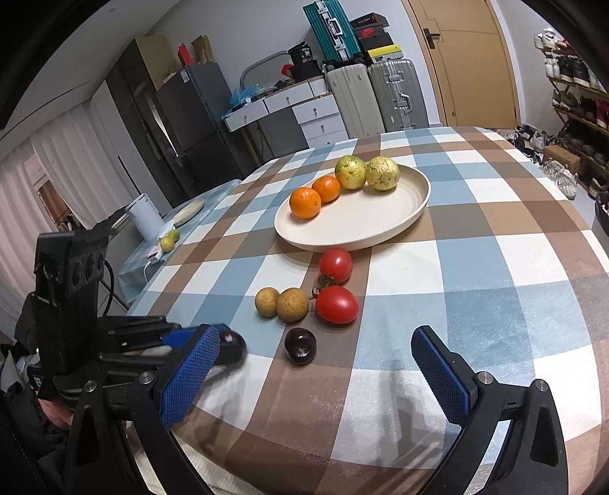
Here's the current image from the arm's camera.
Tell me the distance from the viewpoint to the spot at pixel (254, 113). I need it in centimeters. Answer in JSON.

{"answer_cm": 181.7}

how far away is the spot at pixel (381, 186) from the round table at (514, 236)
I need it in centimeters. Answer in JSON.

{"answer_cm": 18.4}

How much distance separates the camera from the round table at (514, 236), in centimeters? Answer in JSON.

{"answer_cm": 17.4}

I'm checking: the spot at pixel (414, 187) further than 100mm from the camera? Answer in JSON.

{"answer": true}

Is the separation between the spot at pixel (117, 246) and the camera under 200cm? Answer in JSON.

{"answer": true}

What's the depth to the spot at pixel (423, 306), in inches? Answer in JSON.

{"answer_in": 6.6}

